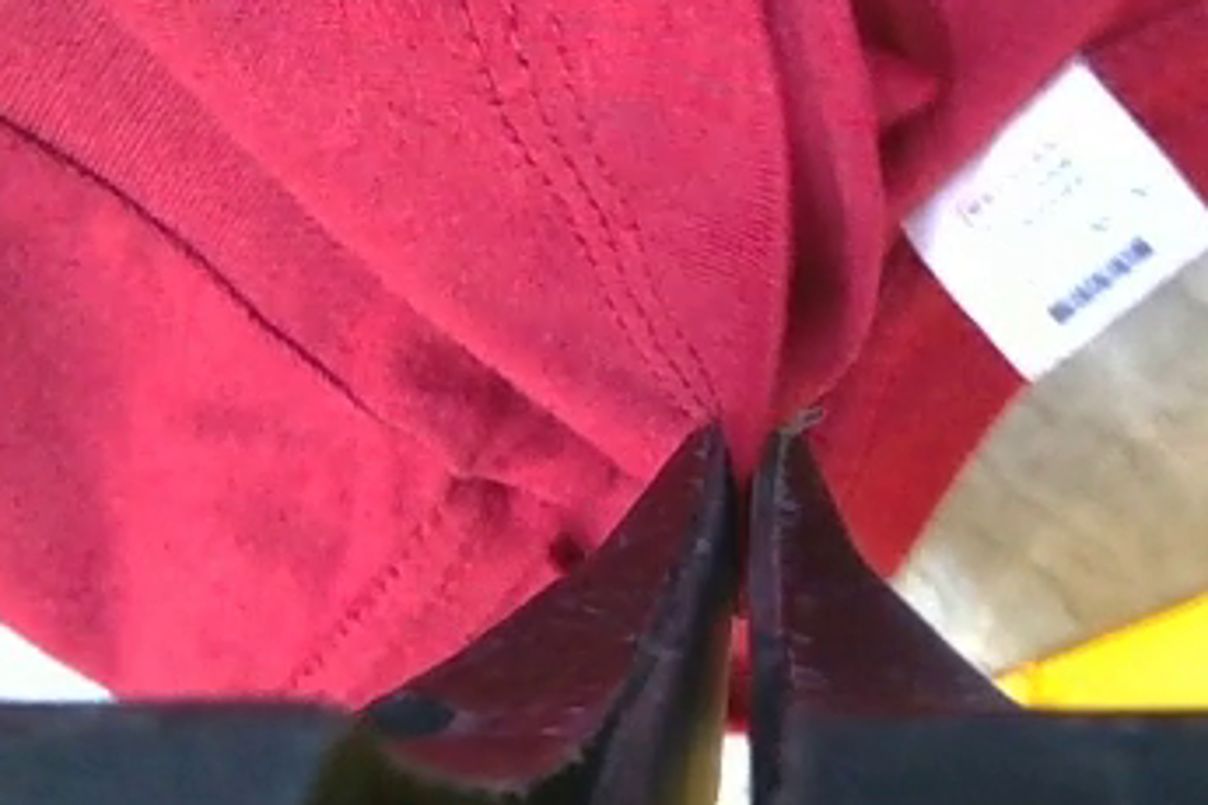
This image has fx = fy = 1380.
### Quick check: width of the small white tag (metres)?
about 0.026 m

